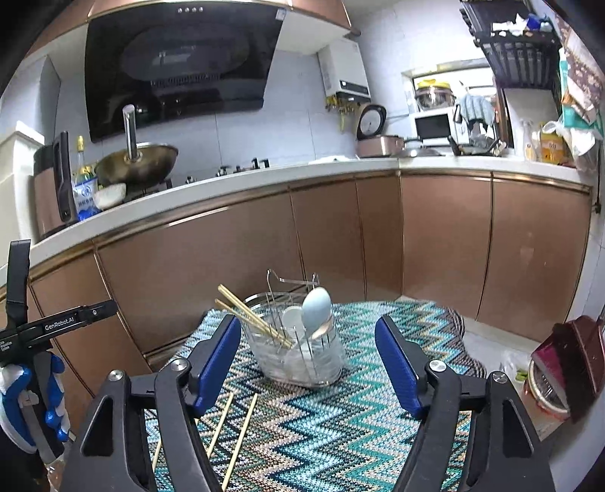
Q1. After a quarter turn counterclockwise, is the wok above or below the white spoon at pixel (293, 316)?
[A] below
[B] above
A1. [A] below

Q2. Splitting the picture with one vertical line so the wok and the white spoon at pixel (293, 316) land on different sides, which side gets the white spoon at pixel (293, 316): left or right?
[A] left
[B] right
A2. [B] right

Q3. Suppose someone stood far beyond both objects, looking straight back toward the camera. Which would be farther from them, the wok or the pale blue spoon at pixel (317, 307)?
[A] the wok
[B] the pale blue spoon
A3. [B] the pale blue spoon

